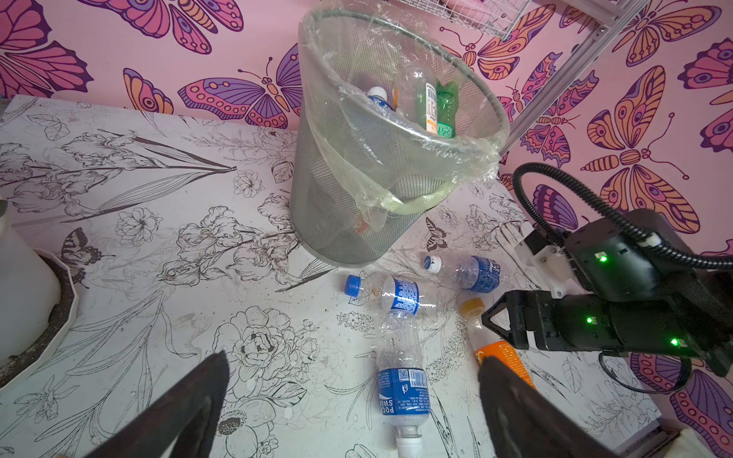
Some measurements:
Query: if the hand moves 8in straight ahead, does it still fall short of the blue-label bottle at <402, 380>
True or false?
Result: False.
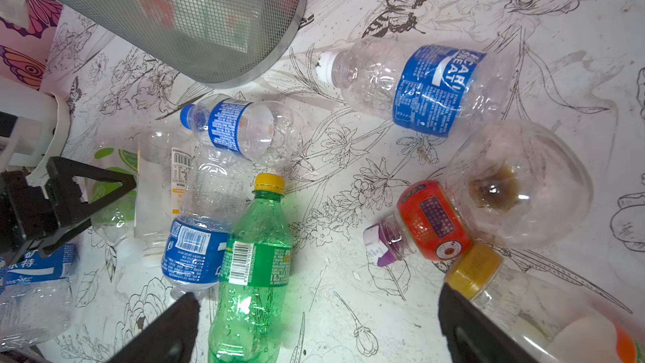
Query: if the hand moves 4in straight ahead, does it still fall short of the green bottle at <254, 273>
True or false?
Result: False.
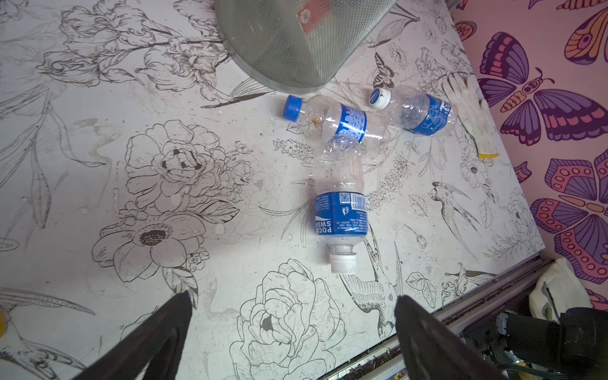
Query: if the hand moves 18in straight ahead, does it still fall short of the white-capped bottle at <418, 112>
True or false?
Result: False.
